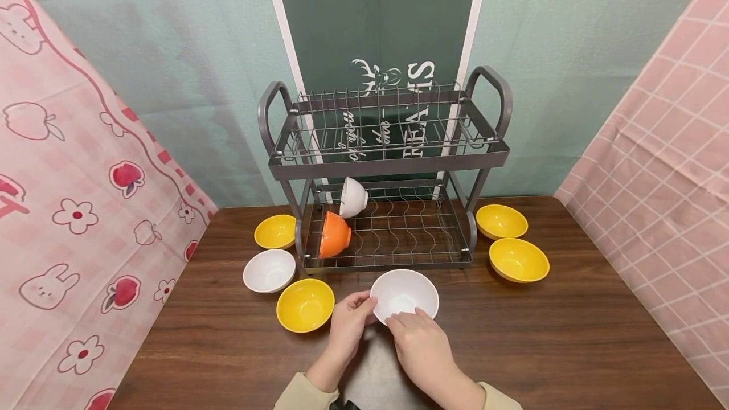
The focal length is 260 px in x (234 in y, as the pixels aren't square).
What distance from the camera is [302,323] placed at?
49.7 centimetres

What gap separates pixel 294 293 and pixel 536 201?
0.698m

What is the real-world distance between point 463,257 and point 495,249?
7.0 cm

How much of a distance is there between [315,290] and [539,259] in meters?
0.460

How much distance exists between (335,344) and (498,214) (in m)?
0.486

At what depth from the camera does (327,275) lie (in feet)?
1.989

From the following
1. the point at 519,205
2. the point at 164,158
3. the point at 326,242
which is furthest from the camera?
the point at 519,205

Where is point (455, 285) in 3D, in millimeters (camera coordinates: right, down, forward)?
(210, 193, 569)

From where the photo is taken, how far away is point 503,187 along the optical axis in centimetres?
73.1

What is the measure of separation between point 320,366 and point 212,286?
37.1cm

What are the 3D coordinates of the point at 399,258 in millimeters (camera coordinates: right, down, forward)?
(98, 144, 638)

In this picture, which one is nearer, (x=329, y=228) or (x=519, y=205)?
(x=329, y=228)

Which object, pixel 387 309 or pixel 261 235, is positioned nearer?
pixel 387 309

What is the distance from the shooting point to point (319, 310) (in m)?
0.507

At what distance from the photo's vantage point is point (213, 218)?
0.771 meters

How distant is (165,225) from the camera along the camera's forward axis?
0.593 metres

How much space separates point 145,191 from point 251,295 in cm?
33.3

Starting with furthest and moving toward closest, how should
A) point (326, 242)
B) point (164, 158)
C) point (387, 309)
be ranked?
point (164, 158)
point (326, 242)
point (387, 309)

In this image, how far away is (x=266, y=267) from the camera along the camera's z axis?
22.48 inches

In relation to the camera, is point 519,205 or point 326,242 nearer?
point 326,242

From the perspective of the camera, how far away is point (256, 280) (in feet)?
1.801

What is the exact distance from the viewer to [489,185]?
724mm

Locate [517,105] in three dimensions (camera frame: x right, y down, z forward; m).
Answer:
(0.336, -0.235, 0.557)
